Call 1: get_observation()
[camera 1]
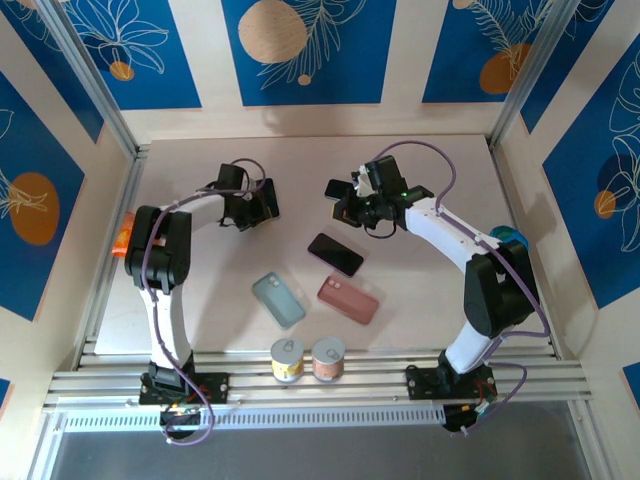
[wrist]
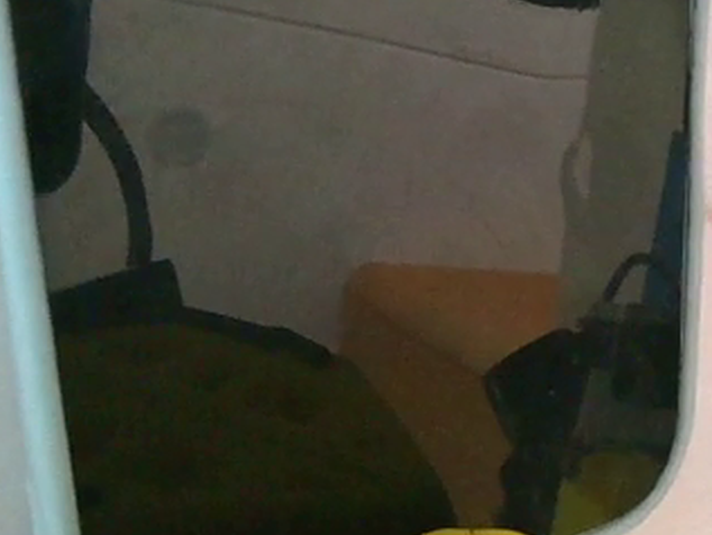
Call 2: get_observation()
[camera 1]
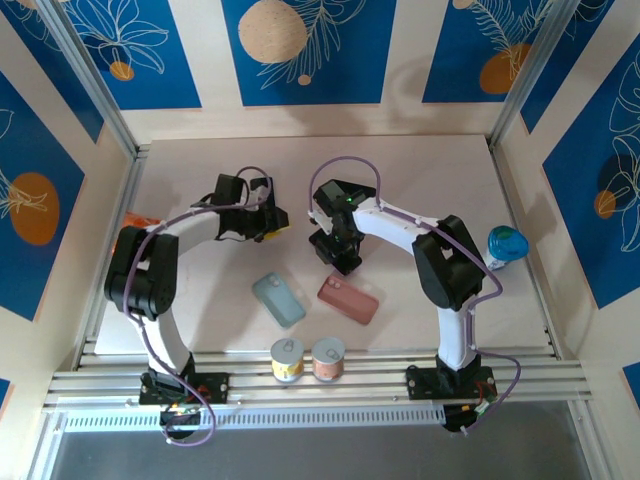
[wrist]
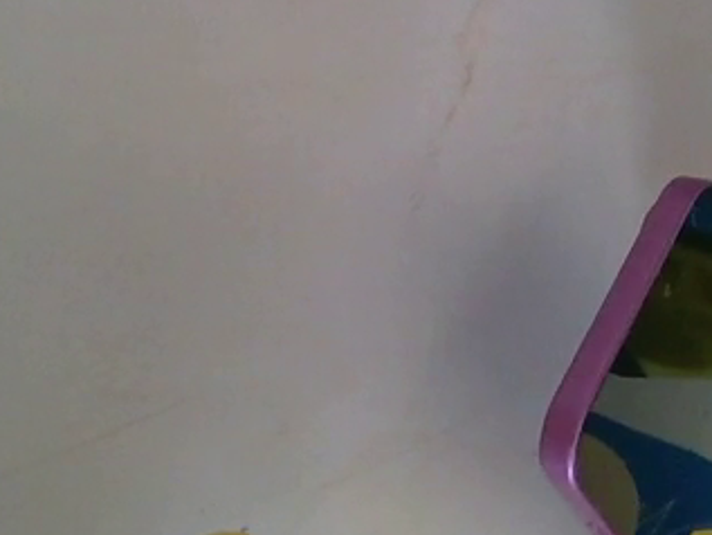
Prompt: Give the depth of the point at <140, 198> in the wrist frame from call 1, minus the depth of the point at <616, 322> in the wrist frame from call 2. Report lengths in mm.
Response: -83mm

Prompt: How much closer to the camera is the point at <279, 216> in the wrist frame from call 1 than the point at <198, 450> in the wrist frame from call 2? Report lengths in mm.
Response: 72mm

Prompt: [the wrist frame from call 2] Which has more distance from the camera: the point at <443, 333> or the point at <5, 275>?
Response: The point at <443, 333>

